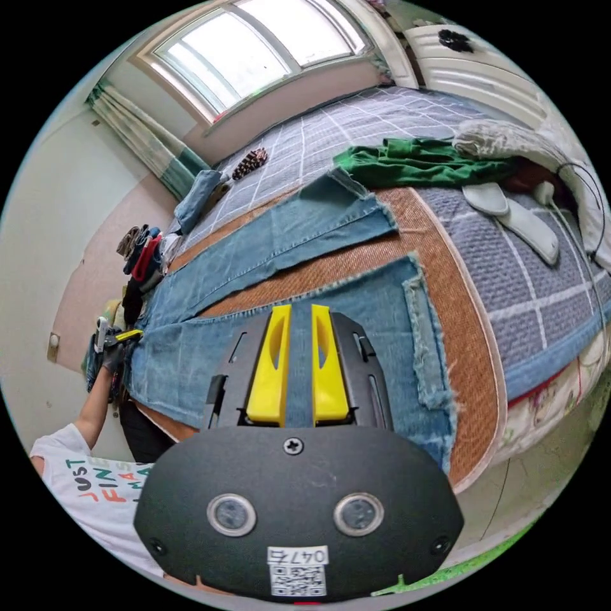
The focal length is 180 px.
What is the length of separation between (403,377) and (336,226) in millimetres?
320

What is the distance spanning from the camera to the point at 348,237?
0.339 metres

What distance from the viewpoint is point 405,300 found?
252mm

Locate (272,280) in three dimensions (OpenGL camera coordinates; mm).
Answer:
(-80, 70, -400)

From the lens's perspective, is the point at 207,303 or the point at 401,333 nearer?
the point at 401,333

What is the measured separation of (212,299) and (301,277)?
0.290 m

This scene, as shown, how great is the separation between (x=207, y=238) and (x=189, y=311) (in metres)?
0.371

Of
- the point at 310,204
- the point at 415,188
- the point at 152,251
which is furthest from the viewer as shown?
the point at 152,251

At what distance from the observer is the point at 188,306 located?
0.533 metres

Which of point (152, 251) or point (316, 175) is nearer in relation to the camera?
point (316, 175)

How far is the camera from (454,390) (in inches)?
6.83

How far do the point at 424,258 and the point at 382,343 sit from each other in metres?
0.163

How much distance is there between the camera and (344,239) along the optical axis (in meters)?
0.342

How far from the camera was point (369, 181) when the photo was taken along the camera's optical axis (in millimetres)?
354

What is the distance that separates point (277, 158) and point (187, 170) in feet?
5.165

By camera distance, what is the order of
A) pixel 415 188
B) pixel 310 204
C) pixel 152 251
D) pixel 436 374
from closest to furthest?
pixel 436 374, pixel 415 188, pixel 310 204, pixel 152 251

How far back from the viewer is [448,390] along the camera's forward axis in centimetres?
17.8

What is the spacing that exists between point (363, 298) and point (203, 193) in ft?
3.537

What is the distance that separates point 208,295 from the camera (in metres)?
0.490

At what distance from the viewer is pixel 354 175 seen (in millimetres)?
359

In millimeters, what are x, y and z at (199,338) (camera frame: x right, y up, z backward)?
(-295, -76, -431)

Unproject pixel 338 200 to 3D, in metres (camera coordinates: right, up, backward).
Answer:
(0.078, 0.276, -0.396)
